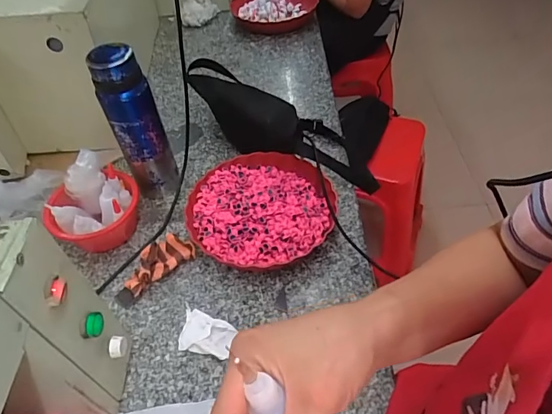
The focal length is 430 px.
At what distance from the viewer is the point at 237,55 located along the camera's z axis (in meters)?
1.12

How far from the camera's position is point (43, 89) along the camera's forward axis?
80.9cm

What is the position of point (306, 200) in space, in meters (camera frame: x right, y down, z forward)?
(0.052, -0.012, 0.732)

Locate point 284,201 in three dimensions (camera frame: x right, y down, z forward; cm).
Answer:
(1.3, -0.9, 71.7)

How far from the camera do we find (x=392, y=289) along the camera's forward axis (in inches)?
11.07

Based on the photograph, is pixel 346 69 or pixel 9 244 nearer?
pixel 9 244

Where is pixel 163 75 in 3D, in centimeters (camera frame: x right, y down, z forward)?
(-28.6, -33.4, 109.5)

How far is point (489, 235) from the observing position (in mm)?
376

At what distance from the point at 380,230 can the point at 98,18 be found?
1.16 metres

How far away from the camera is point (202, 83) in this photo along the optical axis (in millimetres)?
871

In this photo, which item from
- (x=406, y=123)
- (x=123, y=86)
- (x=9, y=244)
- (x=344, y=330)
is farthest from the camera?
(x=406, y=123)

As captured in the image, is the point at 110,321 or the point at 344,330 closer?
the point at 344,330

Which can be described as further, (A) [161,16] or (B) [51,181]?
(A) [161,16]

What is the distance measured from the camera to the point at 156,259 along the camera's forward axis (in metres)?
0.68

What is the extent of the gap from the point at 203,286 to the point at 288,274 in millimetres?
134

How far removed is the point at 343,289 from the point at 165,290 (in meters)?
0.28

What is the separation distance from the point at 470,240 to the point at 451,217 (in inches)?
55.20

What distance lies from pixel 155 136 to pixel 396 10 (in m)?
1.07

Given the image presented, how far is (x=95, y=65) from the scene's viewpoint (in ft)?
2.00

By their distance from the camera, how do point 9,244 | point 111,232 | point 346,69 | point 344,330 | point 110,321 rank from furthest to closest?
1. point 346,69
2. point 111,232
3. point 110,321
4. point 9,244
5. point 344,330

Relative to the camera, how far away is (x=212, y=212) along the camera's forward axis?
717mm

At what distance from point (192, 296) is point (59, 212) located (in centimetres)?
25.5

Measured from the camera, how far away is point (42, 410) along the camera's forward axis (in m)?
0.53
